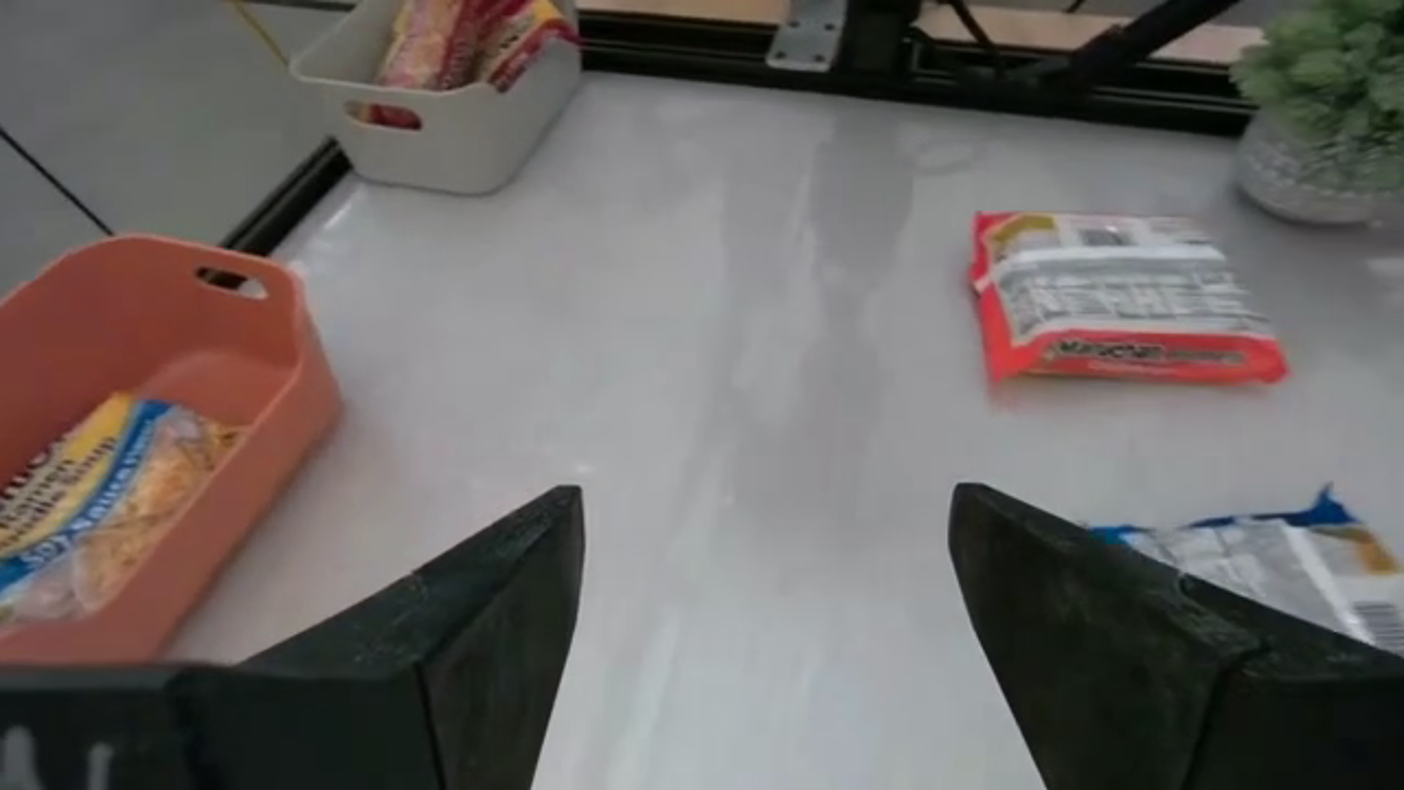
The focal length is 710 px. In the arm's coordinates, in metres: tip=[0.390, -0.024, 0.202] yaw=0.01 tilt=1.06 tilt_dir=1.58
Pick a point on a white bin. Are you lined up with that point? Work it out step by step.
White bin: pixel (461, 154)
Where the gripper would land if it went straight down: below the image
Error right in the image ≈ -0.172 m
Error up in the image ≈ 0.369 m
Image right, in the arm's axes = (cos(yaw), sin(yaw)) = (cos(0.01), sin(0.01)) = (1.000, 0.010)
Image up, in the arm's axes = (-sin(yaw), cos(yaw)) = (-0.010, 1.000)
Move = error right · image right + error up · image up = -0.172 · (1.000, 0.010) + 0.369 · (-0.010, 1.000) = (-0.176, 0.367) m
Goal = tip + move = (0.390, -0.024) + (-0.176, 0.367) = (0.214, 0.343) m
Distance to move = √((-0.176)² + 0.367²) = 0.407 m
Lined up (within 0.02 m)? 0.407 ≥ 0.02, so no
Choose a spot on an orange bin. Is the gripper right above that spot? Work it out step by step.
Orange bin: pixel (119, 325)
Where the gripper would land if it went straight down: below the image
Error right in the image ≈ -0.320 m
Error up in the image ≈ 0.214 m
Image right, in the arm's axes = (cos(yaw), sin(yaw)) = (cos(0.01), sin(0.01)) = (1.000, 0.010)
Image up, in the arm's axes = (-sin(yaw), cos(yaw)) = (-0.010, 1.000)
Move = error right · image right + error up · image up = -0.320 · (1.000, 0.010) + 0.214 · (-0.010, 1.000) = (-0.322, 0.211) m
Goal = tip + move = (0.390, -0.024) + (-0.322, 0.211) = (0.068, 0.187) m
Distance to move = √((-0.322)² + 0.211²) = 0.385 m
Lined up (within 0.02 m)? 0.385 ≥ 0.02, so no
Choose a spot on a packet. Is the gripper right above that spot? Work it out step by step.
Packet: pixel (1108, 292)
Where the gripper would land if it went straight down: below the image
Error right in the image ≈ 0.196 m
Error up in the image ≈ 0.223 m
Image right, in the arm's axes = (cos(yaw), sin(yaw)) = (cos(0.01), sin(0.01)) = (1.000, 0.010)
Image up, in the arm's axes = (-sin(yaw), cos(yaw)) = (-0.010, 1.000)
Move = error right · image right + error up · image up = 0.196 · (1.000, 0.010) + 0.223 · (-0.010, 1.000) = (0.194, 0.225) m
Goal = tip + move = (0.390, -0.024) + (0.194, 0.225) = (0.584, 0.201) m
Distance to move = √(0.194² + 0.225²) = 0.297 m
Lined up (within 0.02 m)? 0.297 ≥ 0.02, so no
